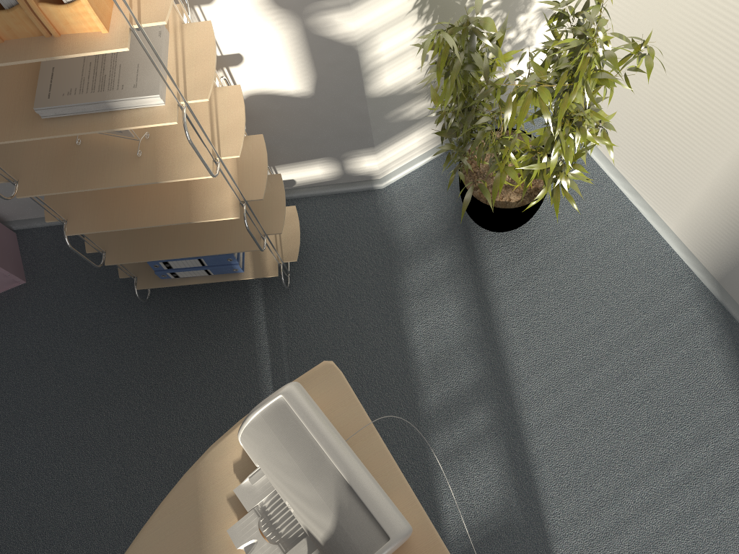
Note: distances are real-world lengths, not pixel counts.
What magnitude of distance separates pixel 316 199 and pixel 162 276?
0.69 meters

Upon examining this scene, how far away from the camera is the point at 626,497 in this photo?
2.13 meters

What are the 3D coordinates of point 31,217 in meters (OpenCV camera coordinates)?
(-1.43, -0.25, 2.71)

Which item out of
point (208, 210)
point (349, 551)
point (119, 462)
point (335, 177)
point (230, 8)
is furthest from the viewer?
point (335, 177)

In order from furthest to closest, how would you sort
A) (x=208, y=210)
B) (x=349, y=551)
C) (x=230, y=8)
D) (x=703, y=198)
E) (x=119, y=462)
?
(x=119, y=462)
(x=703, y=198)
(x=208, y=210)
(x=230, y=8)
(x=349, y=551)

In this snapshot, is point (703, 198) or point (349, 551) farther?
point (703, 198)

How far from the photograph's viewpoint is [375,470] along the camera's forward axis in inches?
60.5

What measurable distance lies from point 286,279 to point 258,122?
639 millimetres

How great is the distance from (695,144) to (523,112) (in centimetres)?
76

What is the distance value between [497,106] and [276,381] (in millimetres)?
1252

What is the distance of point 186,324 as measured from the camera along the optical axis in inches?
98.8

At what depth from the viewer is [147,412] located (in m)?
2.40

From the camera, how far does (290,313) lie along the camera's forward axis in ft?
8.15

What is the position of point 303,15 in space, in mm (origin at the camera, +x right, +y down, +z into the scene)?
(-182, -719, 1760)

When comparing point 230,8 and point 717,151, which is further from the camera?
point 717,151

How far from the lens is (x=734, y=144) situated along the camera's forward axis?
74.3 inches

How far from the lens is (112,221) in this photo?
1.98m

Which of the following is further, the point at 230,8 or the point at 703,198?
the point at 703,198

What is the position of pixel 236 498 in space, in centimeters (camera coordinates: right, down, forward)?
(-32, 53, 155)

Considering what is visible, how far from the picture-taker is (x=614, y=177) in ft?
8.30

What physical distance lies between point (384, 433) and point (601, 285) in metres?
0.98

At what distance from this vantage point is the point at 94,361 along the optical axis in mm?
2493

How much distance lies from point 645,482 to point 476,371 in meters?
0.66
